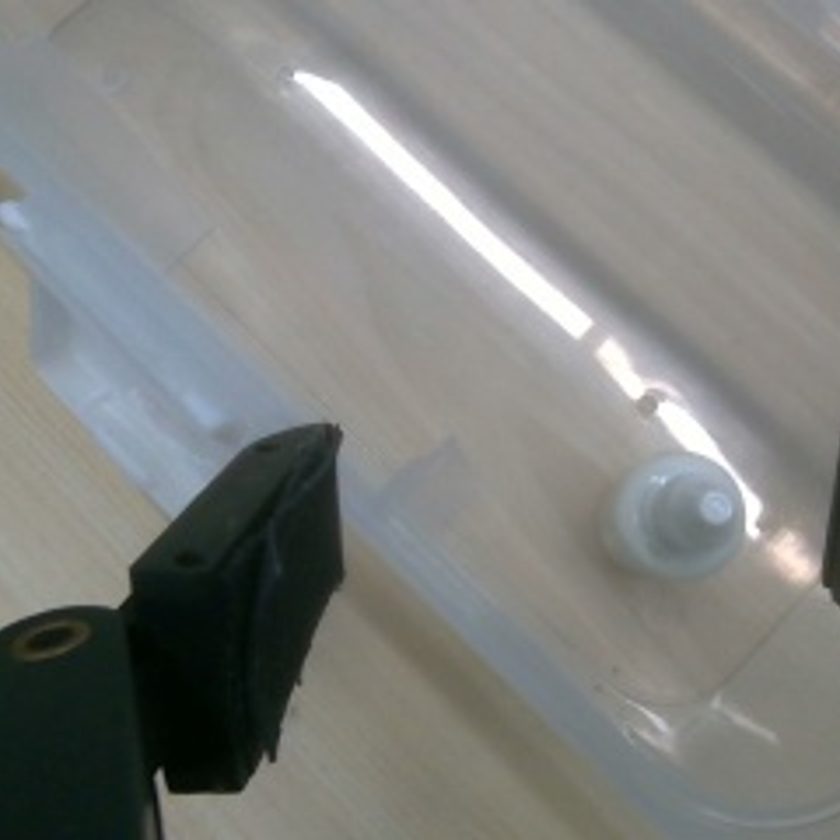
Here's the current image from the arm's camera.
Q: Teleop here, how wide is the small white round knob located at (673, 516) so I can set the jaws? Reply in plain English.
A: 0.041 m or so.
